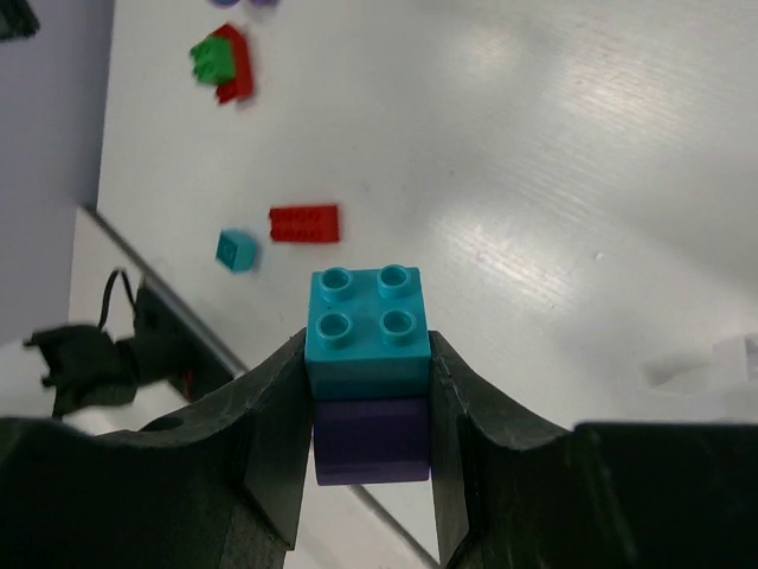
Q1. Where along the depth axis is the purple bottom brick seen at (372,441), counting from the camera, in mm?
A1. 121 mm.

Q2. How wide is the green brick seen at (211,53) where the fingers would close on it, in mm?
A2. 33 mm.

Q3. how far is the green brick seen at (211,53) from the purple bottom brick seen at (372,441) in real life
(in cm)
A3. 38.6 cm.

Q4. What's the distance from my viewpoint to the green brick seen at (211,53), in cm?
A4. 39.0 cm.

